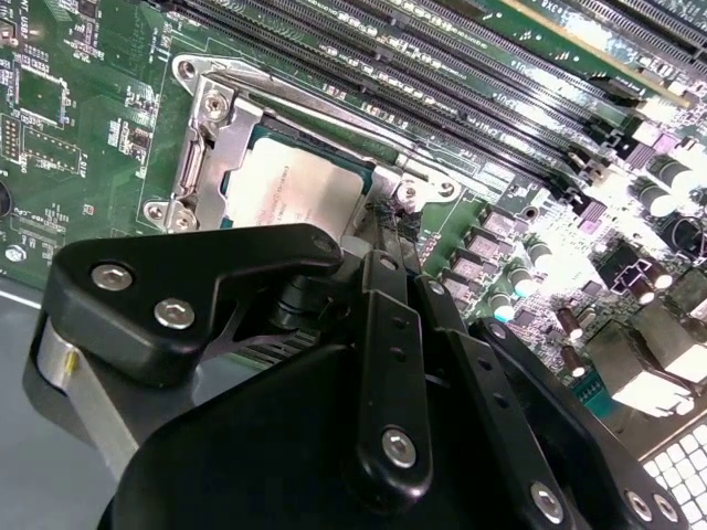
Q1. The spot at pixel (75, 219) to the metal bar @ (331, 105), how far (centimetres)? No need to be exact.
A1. It comes to 11 centimetres.

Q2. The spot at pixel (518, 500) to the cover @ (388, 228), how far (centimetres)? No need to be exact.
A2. It comes to 10 centimetres.

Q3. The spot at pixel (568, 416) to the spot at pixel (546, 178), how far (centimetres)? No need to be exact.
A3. It comes to 8 centimetres.

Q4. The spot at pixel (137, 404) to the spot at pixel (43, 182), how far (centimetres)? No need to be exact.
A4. It comes to 14 centimetres.

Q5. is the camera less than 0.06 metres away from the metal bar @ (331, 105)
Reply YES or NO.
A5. NO

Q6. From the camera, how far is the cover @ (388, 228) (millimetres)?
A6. It's roughly 151 millimetres from the lens.

